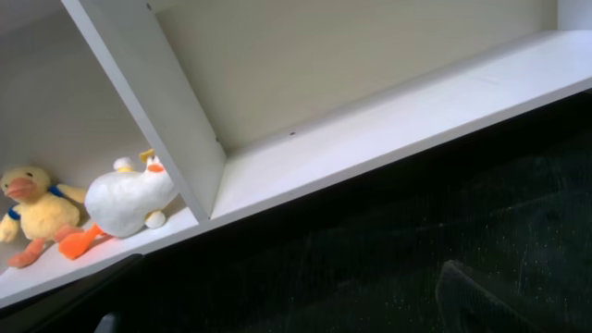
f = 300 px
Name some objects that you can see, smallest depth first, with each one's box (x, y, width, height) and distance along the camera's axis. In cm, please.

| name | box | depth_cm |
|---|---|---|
| white duck plush toy | [59, 150, 119, 109] | 33.9 |
| yellow duck plush toy | [0, 166, 86, 102] | 40.6 |

